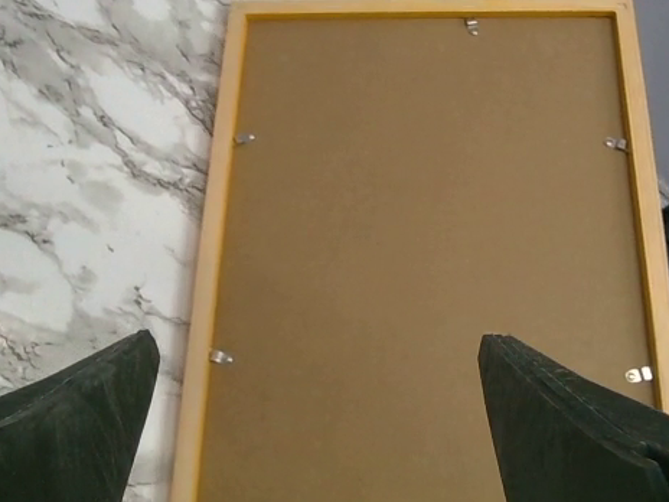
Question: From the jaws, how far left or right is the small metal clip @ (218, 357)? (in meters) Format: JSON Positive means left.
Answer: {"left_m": 0.084}

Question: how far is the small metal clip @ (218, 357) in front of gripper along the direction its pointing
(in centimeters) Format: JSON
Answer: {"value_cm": 13.3}

